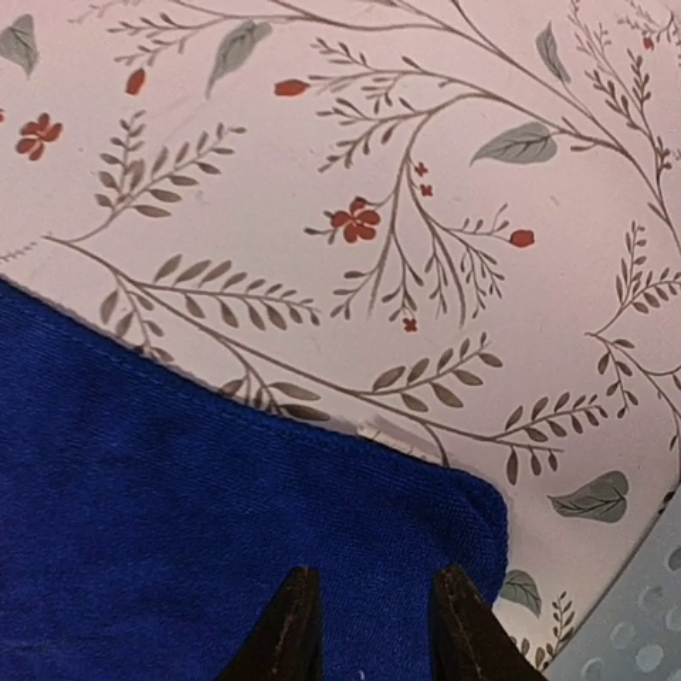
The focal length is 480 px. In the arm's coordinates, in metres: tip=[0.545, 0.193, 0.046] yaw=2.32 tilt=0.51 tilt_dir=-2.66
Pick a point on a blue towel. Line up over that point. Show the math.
Blue towel: at (112, 517)
Going straight down, the gripper lands at: (355, 530)
Error right in the picture ≈ -0.070 m
Error up in the picture ≈ 0.004 m
Picture right, in the arm's axes = (cos(yaw), sin(yaw)) = (cos(2.32), sin(2.32)) = (-0.681, 0.732)
Picture up, in the arm's axes = (-sin(yaw), cos(yaw)) = (-0.732, -0.681)
Move = error right × picture right + error up × picture up = -0.070 × (-0.681, 0.732) + 0.004 × (-0.732, -0.681) = (0.045, -0.054) m
Target = tip + move = (0.545, 0.193) + (0.045, -0.054) = (0.590, 0.139) m
Distance to move = √(0.045² + (-0.054)²) = 0.070 m
Lined up before the move (within 0.02 m)? 0.070 ≥ 0.02, so no
